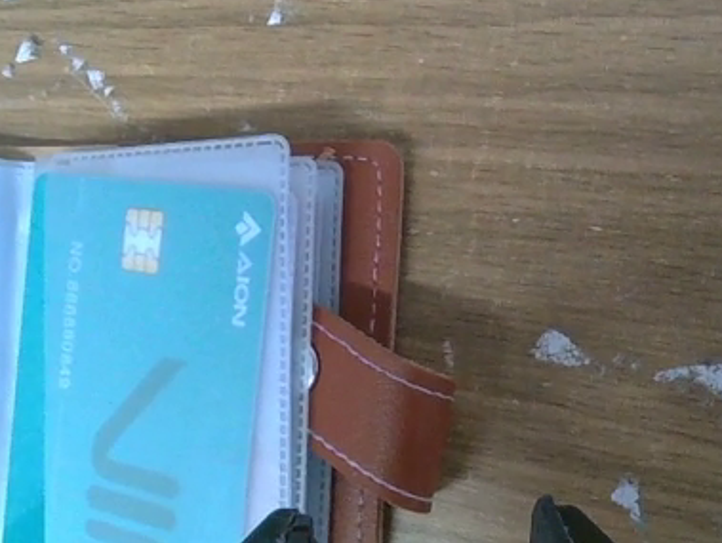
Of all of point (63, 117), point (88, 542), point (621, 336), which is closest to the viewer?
point (621, 336)

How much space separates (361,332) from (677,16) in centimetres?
7.2

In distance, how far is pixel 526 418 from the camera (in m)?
0.121

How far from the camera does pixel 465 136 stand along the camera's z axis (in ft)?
0.421

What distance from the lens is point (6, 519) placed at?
14.6 centimetres

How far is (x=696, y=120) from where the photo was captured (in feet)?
0.375

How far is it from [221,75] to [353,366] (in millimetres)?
65

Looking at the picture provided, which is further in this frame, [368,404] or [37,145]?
[37,145]

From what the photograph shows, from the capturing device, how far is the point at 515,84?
0.412ft

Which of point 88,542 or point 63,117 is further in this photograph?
point 63,117

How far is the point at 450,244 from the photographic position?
128mm

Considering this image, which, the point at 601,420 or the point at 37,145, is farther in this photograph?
the point at 37,145

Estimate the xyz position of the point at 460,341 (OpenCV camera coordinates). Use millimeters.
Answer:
(17, 12, 126)

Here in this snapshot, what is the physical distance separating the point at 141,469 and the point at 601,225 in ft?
0.291

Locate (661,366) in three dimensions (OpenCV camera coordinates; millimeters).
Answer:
(48, 15, 114)

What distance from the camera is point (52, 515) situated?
140 mm

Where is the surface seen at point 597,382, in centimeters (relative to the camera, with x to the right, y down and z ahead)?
(3.8, 1.8, 11.7)

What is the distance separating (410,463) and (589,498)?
0.030m

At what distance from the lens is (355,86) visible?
13.7cm

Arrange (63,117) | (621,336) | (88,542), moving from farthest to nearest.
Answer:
(63,117) → (88,542) → (621,336)

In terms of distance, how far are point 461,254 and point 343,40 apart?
1.79 inches

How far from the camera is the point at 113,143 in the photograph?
0.512 ft
